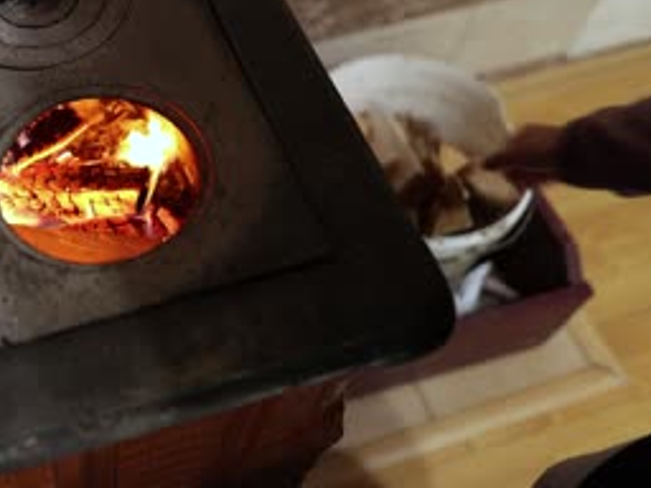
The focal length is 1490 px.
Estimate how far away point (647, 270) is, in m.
1.800
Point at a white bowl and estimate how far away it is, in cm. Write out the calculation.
Pixel: (451, 125)
Endpoints: (395, 57), (507, 245)
Size in pixels = sqrt((507 - 395)^2 + (245 - 57)^2) = 219 px
Actual size ≈ 25.3 cm
Distance = focal length * actual size / size in pixels = 1490 * 25.3 / 219 = 172.1 cm
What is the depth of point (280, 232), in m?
1.152
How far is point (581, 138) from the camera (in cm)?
132.5
